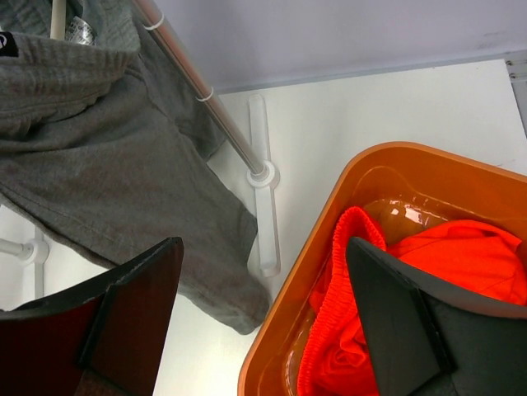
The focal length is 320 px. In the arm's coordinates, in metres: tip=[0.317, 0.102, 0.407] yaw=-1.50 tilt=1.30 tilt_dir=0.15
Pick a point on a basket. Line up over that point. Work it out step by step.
Basket: at (346, 178)
Spot straight below the gripper: (324, 308)
Error right in the picture ~ 0.044 m
Error up in the picture ~ 0.147 m
Picture right, in the arm's axes = (cos(yaw), sin(yaw)) = (cos(-1.50), sin(-1.50)) = (0.071, -0.997)
Picture up, in the arm's axes = (-sin(yaw), cos(yaw)) = (0.997, 0.071)
Move = error right * picture right + error up * picture up = 0.044 * (0.071, -0.997) + 0.147 * (0.997, 0.071) = (0.150, -0.033) m
Target = tip + move = (0.317, 0.102) + (0.150, -0.033) = (0.467, 0.069) m
Distance to move = sqrt(0.150**2 + (-0.033)**2) = 0.154 m
Lined up already (within 0.02 m)? 0.154 >= 0.02, so no
